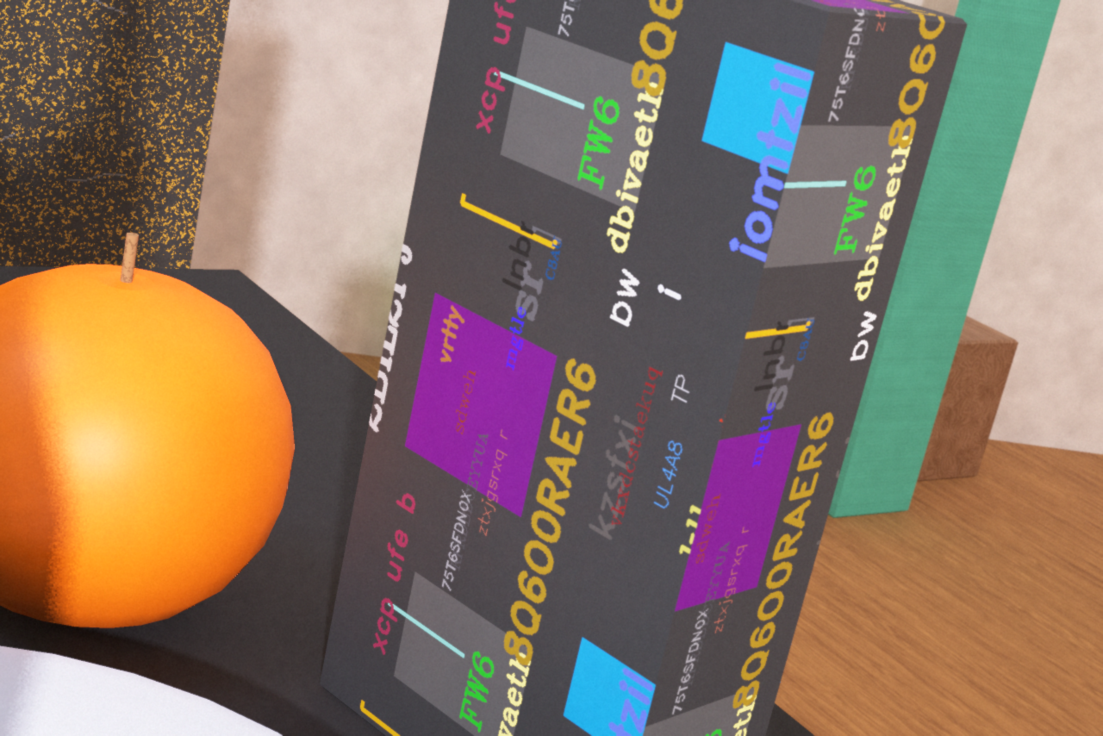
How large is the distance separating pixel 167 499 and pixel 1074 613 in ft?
7.358

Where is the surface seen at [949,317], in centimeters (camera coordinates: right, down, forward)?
(56.8, -7.2, 253.3)

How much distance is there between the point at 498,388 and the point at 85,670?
9.2 centimetres

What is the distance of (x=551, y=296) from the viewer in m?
0.320

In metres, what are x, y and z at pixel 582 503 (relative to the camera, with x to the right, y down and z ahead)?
(0.006, 0.024, 0.319)

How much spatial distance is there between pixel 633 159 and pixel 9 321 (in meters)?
0.134

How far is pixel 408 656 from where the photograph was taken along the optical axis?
0.357 meters

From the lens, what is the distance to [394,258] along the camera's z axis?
2758 mm

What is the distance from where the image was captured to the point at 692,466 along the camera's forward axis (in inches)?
11.83

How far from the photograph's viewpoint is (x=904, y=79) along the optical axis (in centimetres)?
29.5

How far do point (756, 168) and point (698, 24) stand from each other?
2.6cm

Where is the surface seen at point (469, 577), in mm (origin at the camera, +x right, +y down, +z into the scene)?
(-16, 40, 342)

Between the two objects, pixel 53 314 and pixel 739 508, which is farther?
pixel 53 314

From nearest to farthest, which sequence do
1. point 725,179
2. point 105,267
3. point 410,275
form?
point 725,179
point 410,275
point 105,267

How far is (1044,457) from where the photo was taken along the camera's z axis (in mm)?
3041

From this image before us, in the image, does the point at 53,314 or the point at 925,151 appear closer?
the point at 925,151

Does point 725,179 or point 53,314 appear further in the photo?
point 53,314

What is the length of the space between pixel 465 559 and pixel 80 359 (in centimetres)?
8.5

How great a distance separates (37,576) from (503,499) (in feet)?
0.312

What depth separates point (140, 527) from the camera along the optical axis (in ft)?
1.138

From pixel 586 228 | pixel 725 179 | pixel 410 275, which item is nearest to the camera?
pixel 725 179

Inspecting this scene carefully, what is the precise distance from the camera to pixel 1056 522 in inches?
108.09

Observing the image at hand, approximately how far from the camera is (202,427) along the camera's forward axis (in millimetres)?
351
